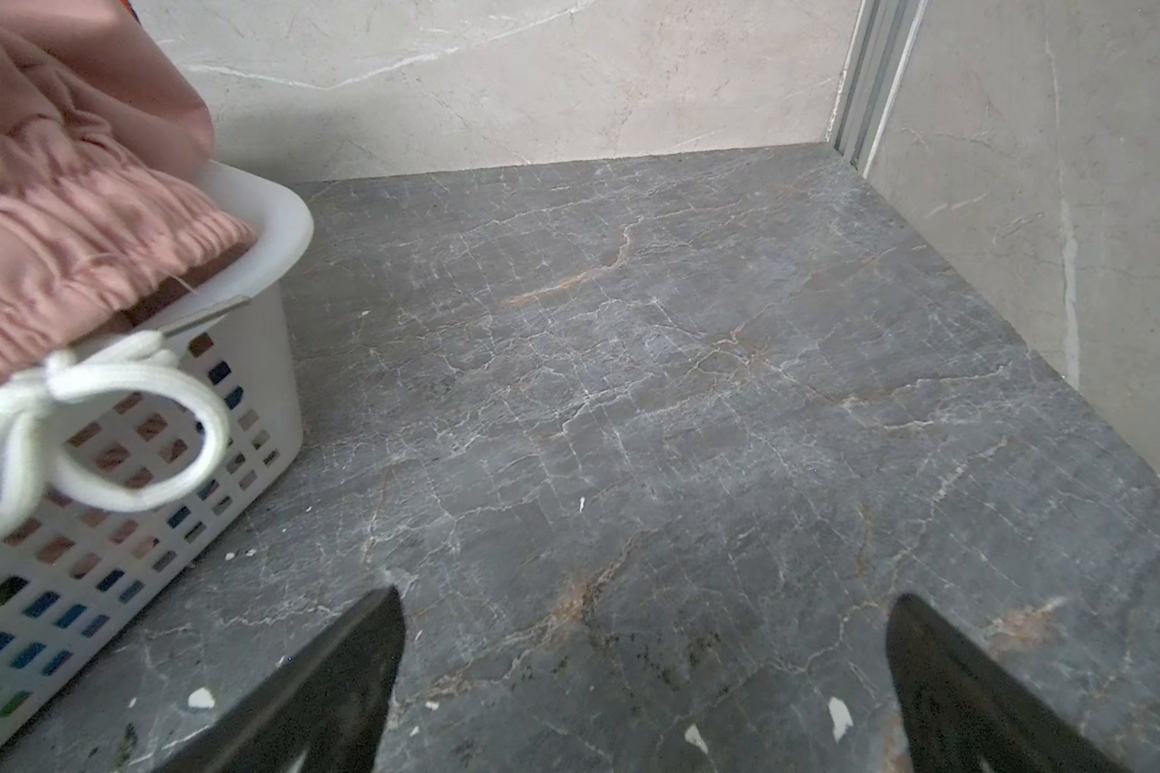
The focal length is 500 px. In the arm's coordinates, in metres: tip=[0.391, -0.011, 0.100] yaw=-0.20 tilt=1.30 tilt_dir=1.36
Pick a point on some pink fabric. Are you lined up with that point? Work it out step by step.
Pink fabric: pixel (89, 120)
Spot straight below the gripper: (643, 728)
Offset right in the image ≈ -0.156 m
Offset up in the image ≈ 0.105 m
Image right, in the arm's axes = (cos(yaw), sin(yaw)) = (cos(-0.20), sin(-0.20)) = (0.980, -0.199)
Image up, in the arm's axes = (-sin(yaw), cos(yaw)) = (0.199, 0.980)
Move = offset right × image right + offset up × image up = -0.156 × (0.980, -0.199) + 0.105 × (0.199, 0.980) = (-0.132, 0.134) m
New position = tip + move = (0.391, -0.011) + (-0.132, 0.134) = (0.259, 0.123) m
Distance to move = √((-0.132)² + 0.134²) = 0.188 m
Lined up (within 0.02 m)? 0.188 ≥ 0.02, so no
